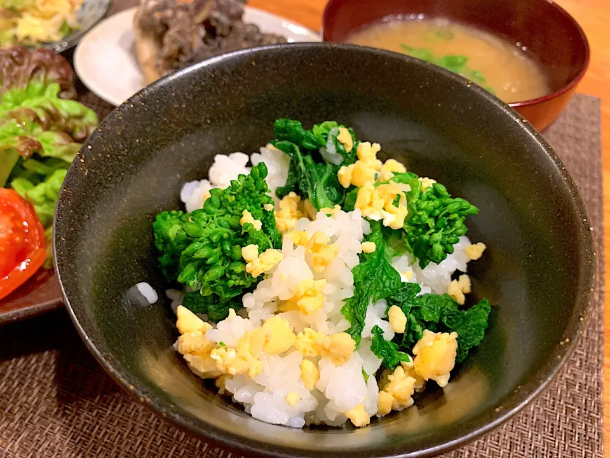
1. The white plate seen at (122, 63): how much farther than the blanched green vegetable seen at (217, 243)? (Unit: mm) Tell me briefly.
111 mm farther.
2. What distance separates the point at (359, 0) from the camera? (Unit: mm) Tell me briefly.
Its depth is about 294 mm.
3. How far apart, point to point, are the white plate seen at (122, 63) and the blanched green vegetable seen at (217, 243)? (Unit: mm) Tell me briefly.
142 mm
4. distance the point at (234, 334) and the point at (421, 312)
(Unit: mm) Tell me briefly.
49 mm or so.
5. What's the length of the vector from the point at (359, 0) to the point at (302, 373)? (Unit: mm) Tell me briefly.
165 mm
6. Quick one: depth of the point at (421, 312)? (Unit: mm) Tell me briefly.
The depth is 200 mm.
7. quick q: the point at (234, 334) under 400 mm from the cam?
yep
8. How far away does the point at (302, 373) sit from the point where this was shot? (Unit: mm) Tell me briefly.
Close to 188 mm.
